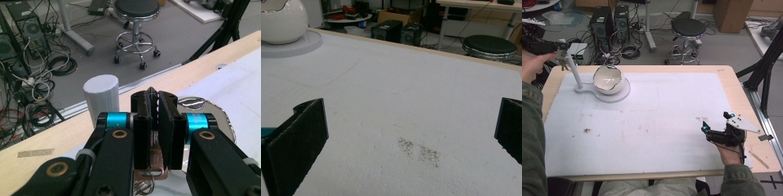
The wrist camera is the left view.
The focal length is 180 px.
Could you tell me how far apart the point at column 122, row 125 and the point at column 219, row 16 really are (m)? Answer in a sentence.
The segment joining the point at column 122, row 125 and the point at column 219, row 16 has a length of 2.416 metres.
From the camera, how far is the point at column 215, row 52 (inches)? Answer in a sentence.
In this image, the depth of the point at column 215, row 52 is roughly 23.4 inches.
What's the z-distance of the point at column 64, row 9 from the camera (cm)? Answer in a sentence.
The depth of the point at column 64, row 9 is 151.5 centimetres.
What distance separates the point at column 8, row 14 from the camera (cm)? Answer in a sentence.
The estimated depth of the point at column 8, row 14 from the camera is 162.5 centimetres.
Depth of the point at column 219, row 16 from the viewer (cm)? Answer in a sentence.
From the viewpoint of this photo, the point at column 219, row 16 is 203.5 centimetres away.
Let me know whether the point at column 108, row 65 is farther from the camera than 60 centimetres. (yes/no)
yes
